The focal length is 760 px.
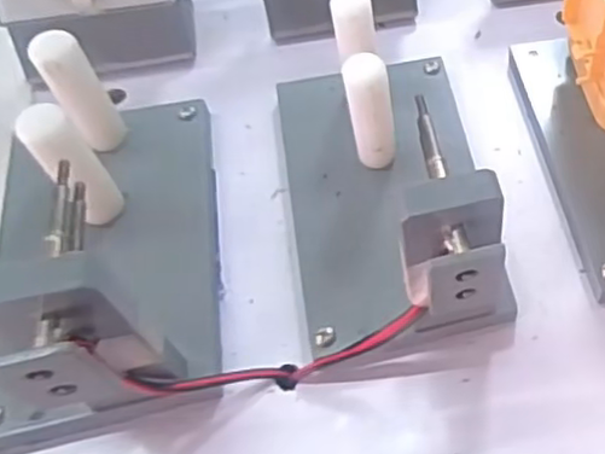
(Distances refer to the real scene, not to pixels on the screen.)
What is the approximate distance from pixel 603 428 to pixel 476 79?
0.153m

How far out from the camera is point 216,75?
1.109ft

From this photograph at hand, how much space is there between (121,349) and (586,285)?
14.9 cm

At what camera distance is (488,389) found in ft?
0.818

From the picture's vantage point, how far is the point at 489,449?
0.240 m

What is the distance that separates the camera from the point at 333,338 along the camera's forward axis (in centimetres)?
25.9

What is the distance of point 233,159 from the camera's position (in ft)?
1.030

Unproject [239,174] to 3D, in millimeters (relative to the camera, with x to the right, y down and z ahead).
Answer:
(-22, -21, 311)

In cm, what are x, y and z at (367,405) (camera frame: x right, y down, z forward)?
(2.2, 5.7, 25.4)

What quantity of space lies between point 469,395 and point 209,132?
0.146 metres

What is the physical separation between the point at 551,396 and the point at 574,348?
19mm

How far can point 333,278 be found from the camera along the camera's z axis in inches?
10.63

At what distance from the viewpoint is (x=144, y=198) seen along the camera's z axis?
0.300 meters

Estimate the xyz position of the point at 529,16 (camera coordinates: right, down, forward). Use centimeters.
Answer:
(10.1, -9.6, 32.6)

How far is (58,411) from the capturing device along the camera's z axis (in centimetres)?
26.3

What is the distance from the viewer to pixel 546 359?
250 mm
